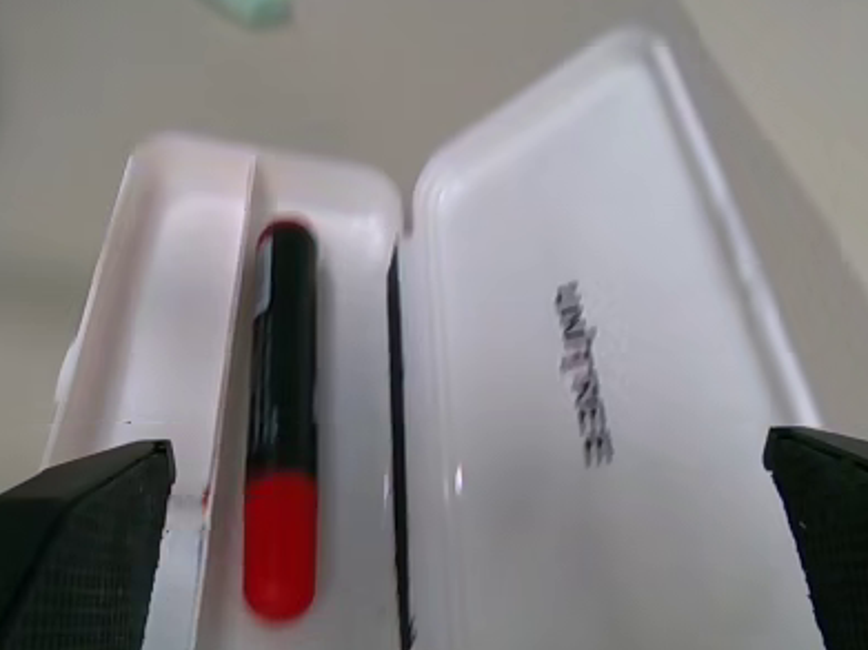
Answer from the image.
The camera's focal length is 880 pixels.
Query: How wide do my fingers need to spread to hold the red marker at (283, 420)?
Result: 1.6 centimetres
